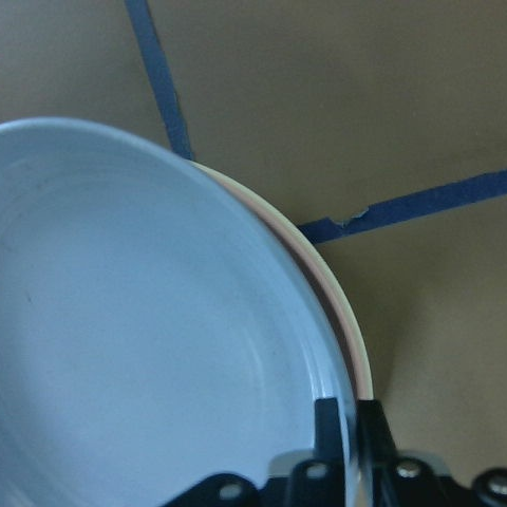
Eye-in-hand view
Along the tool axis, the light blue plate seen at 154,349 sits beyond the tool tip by 5.5 centimetres.
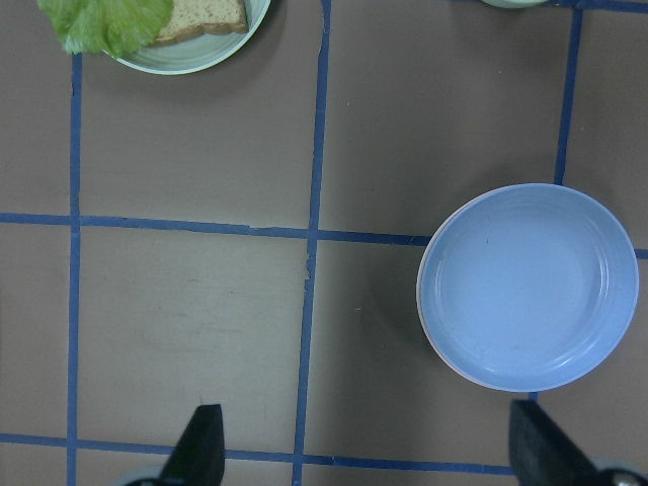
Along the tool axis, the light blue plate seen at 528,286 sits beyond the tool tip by 31.9 centimetres.
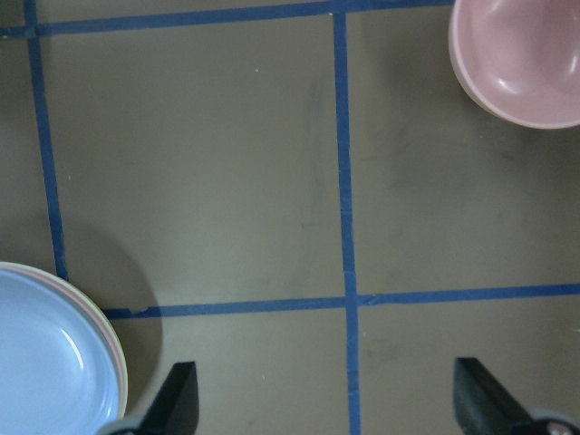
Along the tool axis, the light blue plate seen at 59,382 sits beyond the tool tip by 19.7 centimetres.
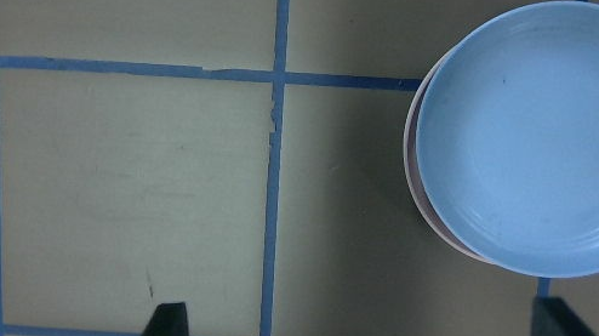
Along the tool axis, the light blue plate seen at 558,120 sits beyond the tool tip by 31.1 centimetres.
